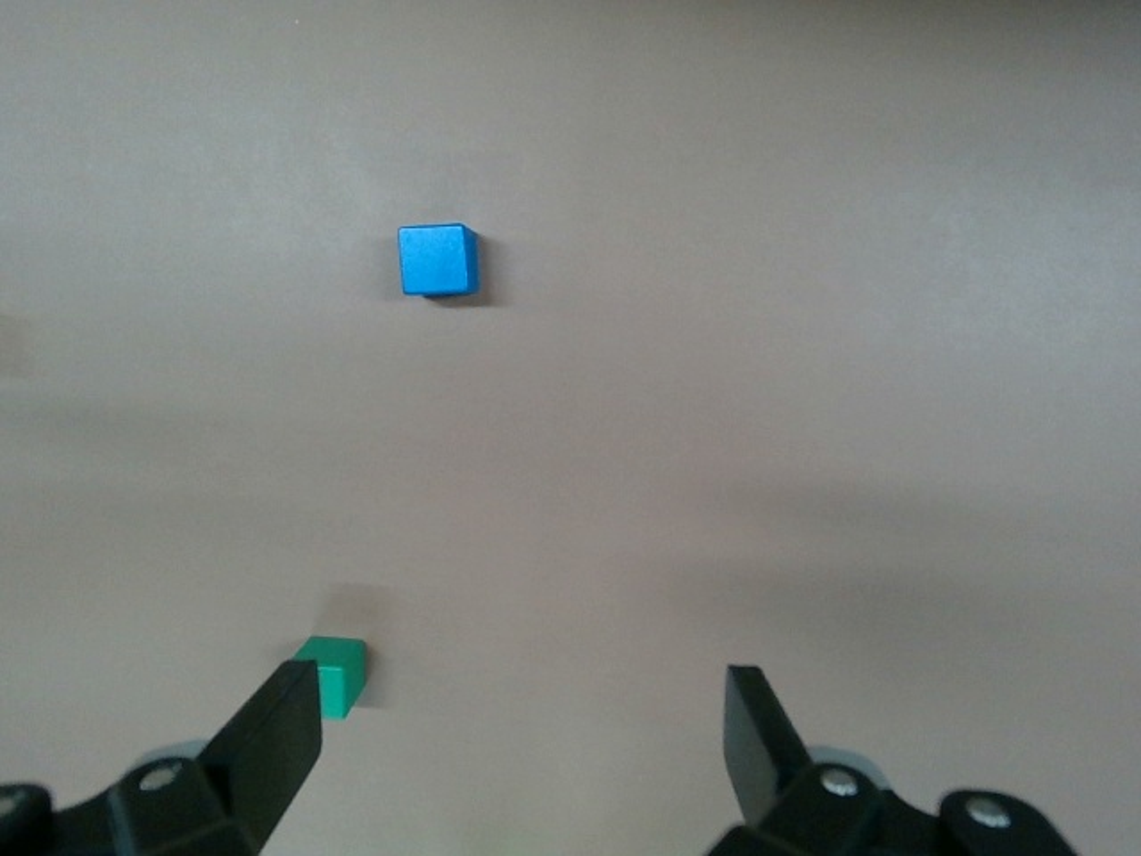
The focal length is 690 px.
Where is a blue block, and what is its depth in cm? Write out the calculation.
Pixel: (437, 254)
Opposite edges: (401, 262), (477, 258)
Apparent size = sqrt((477 - 401)**2 + (262 - 258)**2) = 76 px
Physical size ~ 5.7 cm
Distance = focal length * physical size / apparent size = 690 * 5.7 / 76 = 51.8 cm
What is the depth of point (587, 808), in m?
0.647
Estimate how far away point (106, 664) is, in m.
0.634
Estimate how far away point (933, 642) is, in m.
0.603
